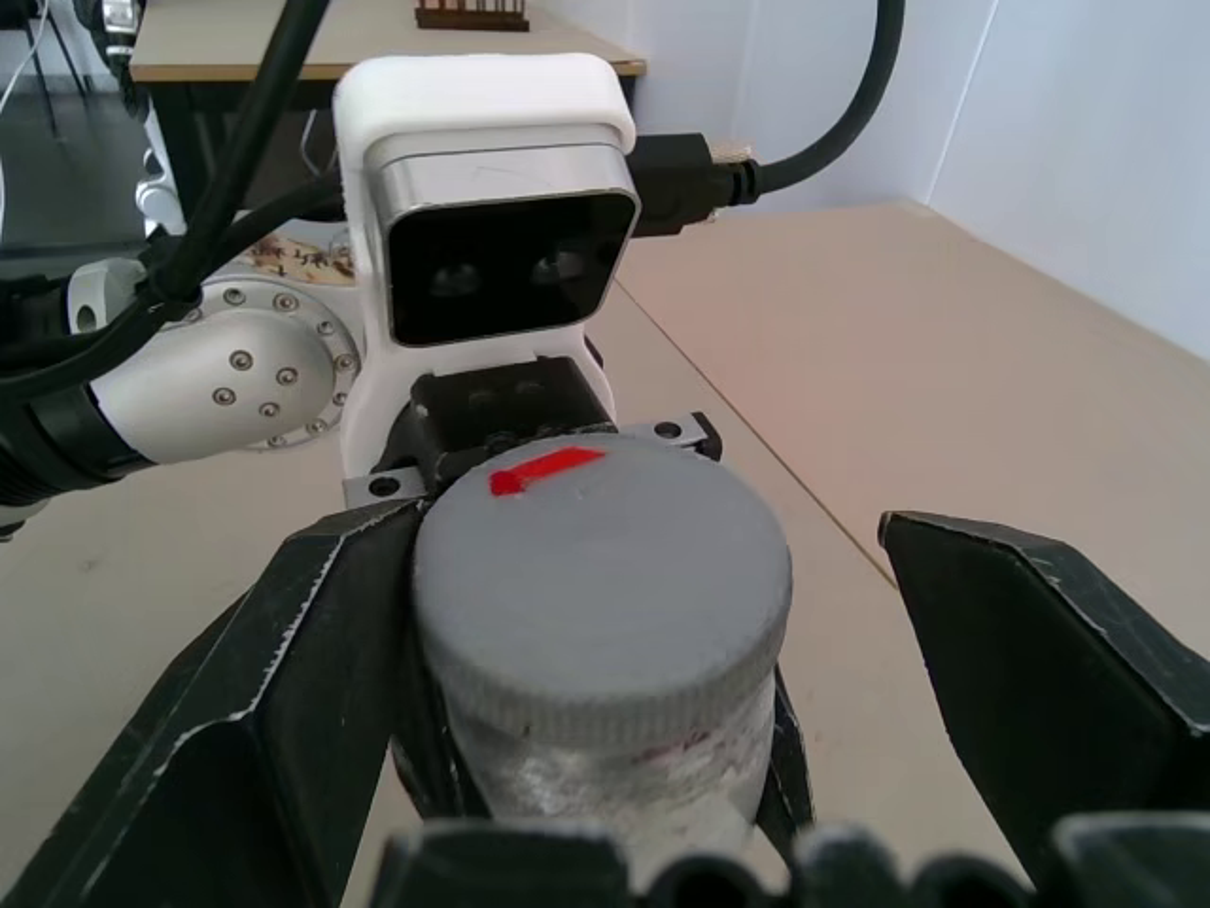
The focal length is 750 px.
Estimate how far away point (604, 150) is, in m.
0.116
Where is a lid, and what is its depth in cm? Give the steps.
Position in the image: (600, 577)
Opposite edges: (414, 591), (791, 591)
Apparent size = 791 - 414 = 377 px
Actual size ~ 4.5 cm
Depth = focal length * actual size / apparent size = 750 * 4.5 / 377 = 9.0 cm
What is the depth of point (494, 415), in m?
0.146
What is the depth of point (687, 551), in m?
0.091
